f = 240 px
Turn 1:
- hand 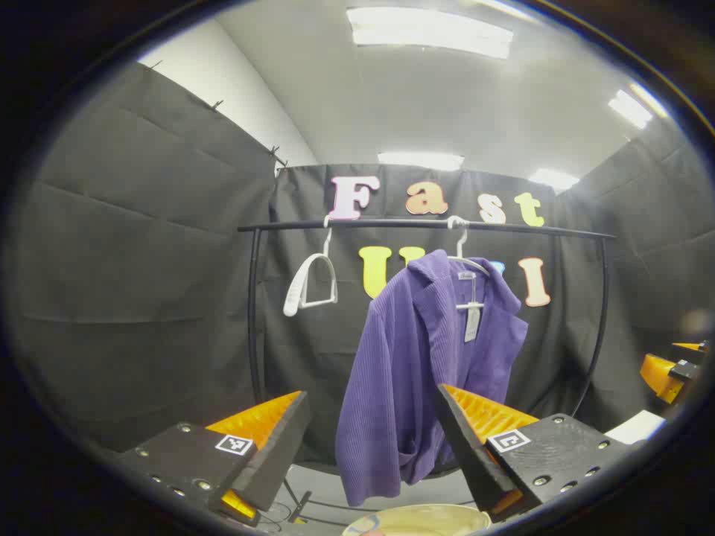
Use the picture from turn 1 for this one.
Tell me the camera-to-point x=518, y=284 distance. 106.6 cm
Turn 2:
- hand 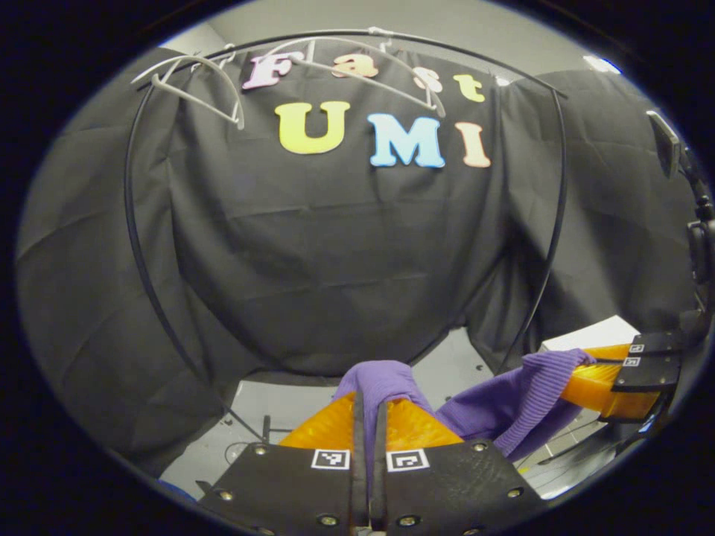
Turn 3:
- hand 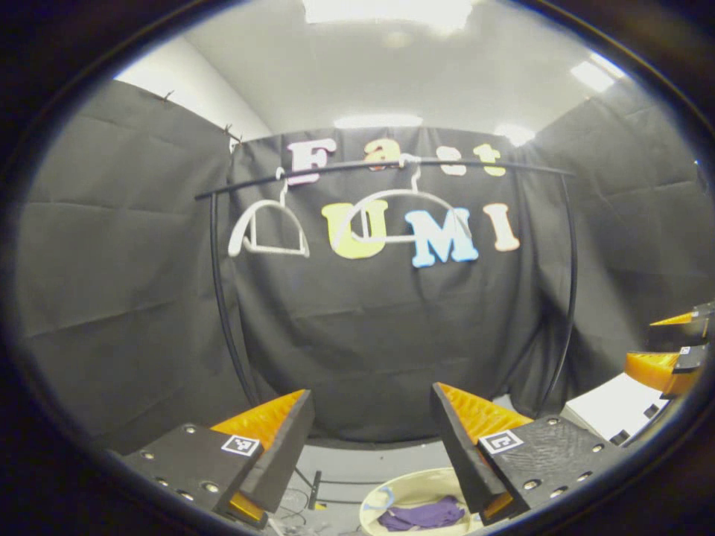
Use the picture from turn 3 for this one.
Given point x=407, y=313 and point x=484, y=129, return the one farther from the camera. point x=484, y=129
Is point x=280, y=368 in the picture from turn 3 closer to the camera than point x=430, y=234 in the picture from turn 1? yes
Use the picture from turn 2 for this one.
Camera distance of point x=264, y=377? 106.0 cm
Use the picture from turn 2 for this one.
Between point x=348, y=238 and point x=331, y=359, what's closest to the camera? point x=348, y=238
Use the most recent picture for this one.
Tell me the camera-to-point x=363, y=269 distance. 110.1 cm
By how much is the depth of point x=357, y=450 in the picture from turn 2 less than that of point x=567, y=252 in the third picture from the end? 92.4 cm
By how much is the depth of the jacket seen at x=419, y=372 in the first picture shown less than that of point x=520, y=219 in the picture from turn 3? 84.0 cm
